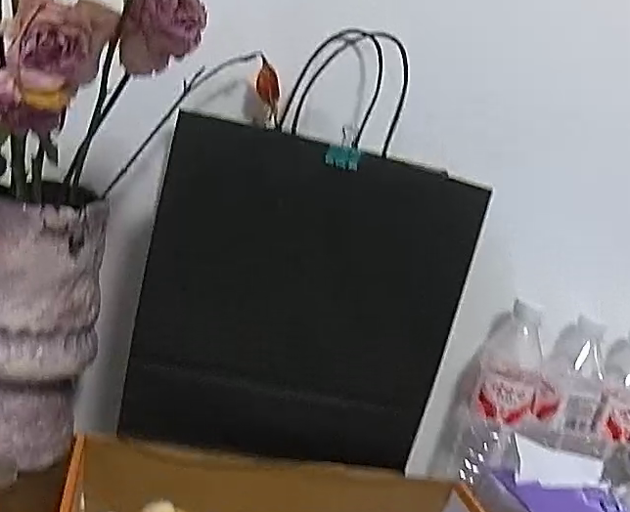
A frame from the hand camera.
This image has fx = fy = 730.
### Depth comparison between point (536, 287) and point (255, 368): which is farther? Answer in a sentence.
Comparing point (255, 368) and point (536, 287), the more distant object is point (536, 287).

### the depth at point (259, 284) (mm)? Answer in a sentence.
The camera depth at point (259, 284) is 573 millimeters.

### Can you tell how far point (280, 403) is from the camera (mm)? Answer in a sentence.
Point (280, 403) appears at a camera distance of 593 millimeters.

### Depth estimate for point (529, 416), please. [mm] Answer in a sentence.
The distance from the camera to point (529, 416) is 708 millimeters.

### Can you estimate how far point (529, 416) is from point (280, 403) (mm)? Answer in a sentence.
Taking depth into account, point (280, 403) and point (529, 416) are 275 millimeters apart.

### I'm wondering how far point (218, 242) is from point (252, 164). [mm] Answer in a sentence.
The distance from point (252, 164) to point (218, 242) is 66 millimeters.

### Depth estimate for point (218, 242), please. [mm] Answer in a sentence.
Seen from the camera, point (218, 242) lies at a depth of 564 millimeters.

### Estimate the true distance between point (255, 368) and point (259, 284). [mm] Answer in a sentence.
Point (255, 368) and point (259, 284) are 69 millimeters apart.

